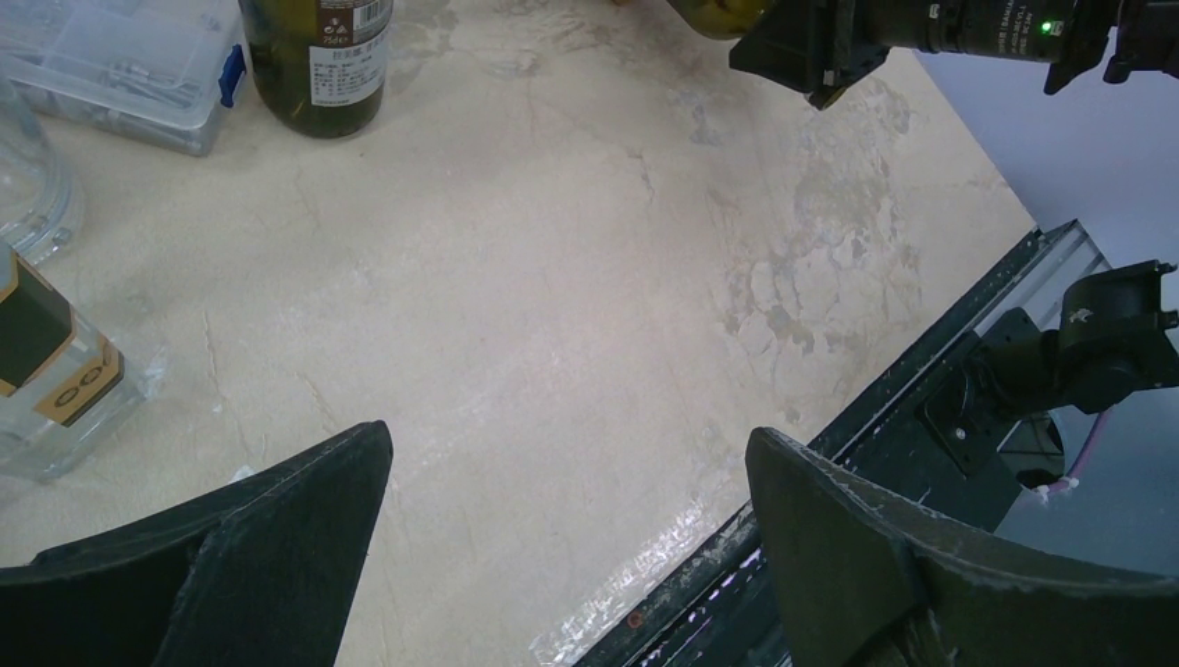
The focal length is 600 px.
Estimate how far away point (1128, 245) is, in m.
0.656
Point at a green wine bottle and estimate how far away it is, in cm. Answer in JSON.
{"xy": [317, 38], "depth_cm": 29.6}
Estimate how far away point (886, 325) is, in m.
0.518
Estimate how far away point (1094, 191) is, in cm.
65.4
